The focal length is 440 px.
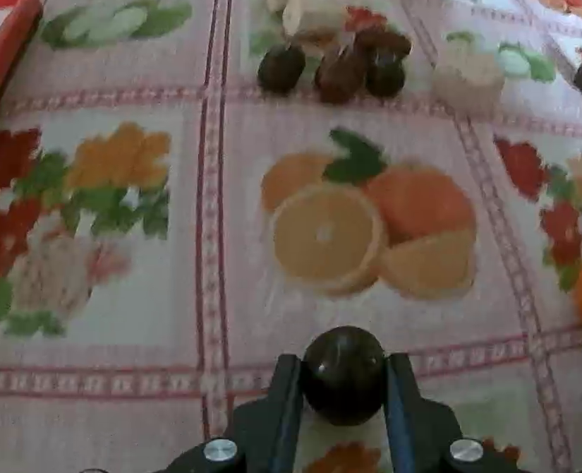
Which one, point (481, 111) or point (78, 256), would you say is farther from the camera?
point (481, 111)

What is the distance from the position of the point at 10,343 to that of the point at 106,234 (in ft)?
0.170

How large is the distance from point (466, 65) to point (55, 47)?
0.209m

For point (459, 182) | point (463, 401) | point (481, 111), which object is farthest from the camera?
point (481, 111)

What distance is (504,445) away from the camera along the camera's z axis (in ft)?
0.412

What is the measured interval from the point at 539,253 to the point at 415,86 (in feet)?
0.344

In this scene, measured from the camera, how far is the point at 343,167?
174 millimetres

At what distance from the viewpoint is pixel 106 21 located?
203 millimetres

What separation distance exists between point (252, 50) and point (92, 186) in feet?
0.341

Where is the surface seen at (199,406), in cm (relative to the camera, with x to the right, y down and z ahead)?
(-2.9, 5.1, 12.2)

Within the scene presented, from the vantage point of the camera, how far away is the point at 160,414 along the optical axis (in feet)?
0.389

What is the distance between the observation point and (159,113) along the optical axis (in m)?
0.175

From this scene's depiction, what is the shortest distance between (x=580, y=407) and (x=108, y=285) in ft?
0.600

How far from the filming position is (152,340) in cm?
13.0

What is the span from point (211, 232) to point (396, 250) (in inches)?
2.67

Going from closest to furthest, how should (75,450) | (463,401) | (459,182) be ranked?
(75,450) < (463,401) < (459,182)

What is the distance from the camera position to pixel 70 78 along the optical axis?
0.589 feet

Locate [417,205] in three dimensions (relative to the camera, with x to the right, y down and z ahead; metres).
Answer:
(0.051, -0.013, 0.171)

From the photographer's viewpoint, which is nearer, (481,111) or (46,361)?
(46,361)

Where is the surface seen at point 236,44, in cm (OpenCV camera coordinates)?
(-2.9, -9.6, 20.3)

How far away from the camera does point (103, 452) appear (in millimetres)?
110

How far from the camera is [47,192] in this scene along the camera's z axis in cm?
14.9
